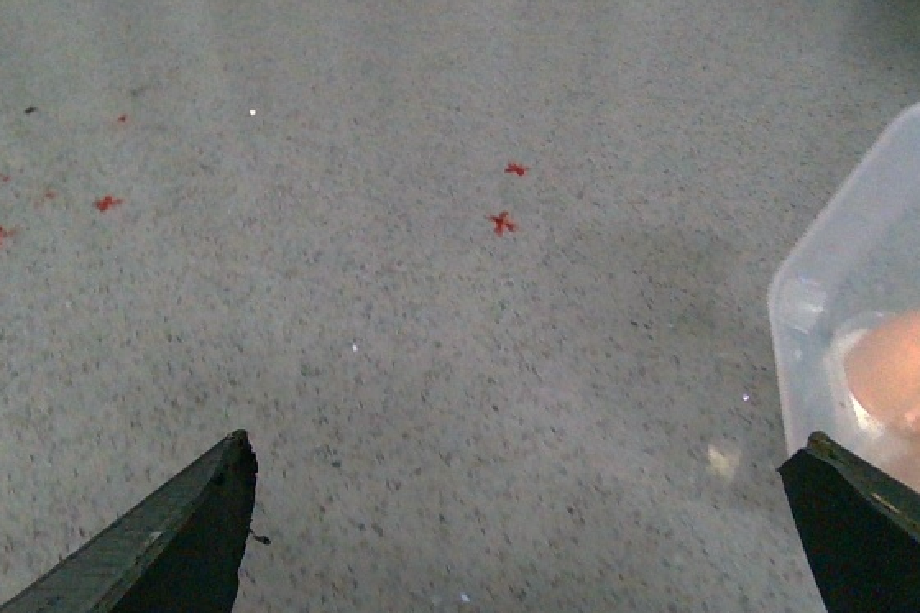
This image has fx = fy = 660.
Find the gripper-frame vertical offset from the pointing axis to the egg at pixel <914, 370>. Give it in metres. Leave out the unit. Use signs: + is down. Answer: 0.05
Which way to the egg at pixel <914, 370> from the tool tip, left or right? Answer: right
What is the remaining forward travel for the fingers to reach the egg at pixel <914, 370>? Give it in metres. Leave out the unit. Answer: 0.09
